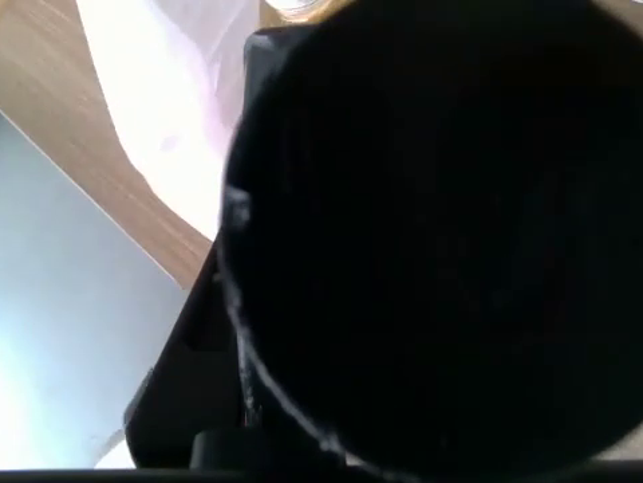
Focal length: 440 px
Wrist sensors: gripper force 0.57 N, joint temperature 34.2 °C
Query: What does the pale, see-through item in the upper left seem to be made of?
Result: Thin plastic
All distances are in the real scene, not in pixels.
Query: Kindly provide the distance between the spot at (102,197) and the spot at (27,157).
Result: 1231 mm.
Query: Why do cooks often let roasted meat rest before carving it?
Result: Resting helps the meat keep more of its juices when it is cut.
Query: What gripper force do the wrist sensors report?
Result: 0.57 N
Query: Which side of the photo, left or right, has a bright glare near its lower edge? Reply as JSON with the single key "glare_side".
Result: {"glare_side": "left"}
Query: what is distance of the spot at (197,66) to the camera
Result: 304 mm.
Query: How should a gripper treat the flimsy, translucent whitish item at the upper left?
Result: Pinch it gently, avoiding tears
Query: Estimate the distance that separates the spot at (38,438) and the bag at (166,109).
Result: 1185 mm.
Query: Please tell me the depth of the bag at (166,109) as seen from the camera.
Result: 273 mm.
